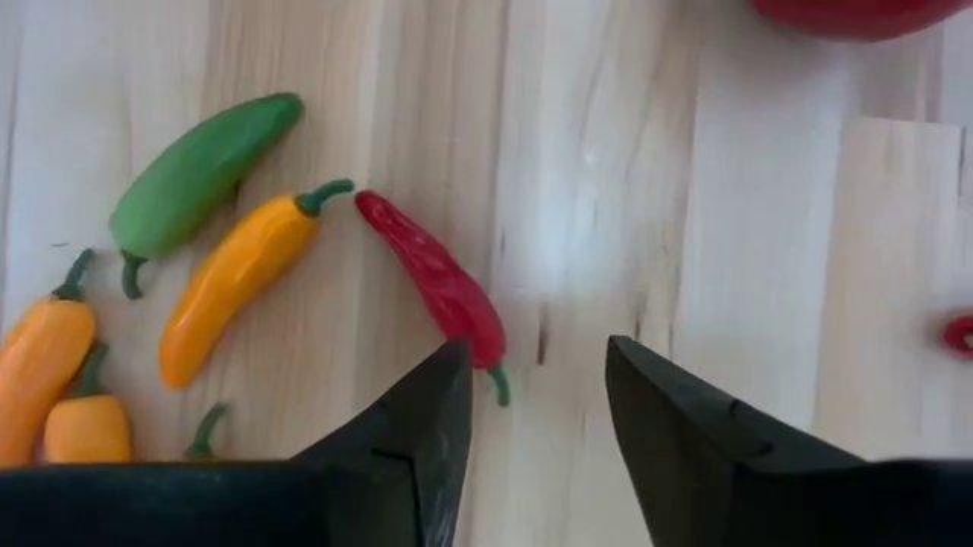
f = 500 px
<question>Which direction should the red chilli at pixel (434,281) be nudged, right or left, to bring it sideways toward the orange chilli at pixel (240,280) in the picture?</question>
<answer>left</answer>
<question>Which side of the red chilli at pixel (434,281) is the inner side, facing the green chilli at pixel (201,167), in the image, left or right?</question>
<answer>left</answer>
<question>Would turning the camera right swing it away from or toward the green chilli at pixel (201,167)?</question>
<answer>away from</answer>
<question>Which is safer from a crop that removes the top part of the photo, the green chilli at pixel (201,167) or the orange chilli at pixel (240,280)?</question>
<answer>the orange chilli</answer>
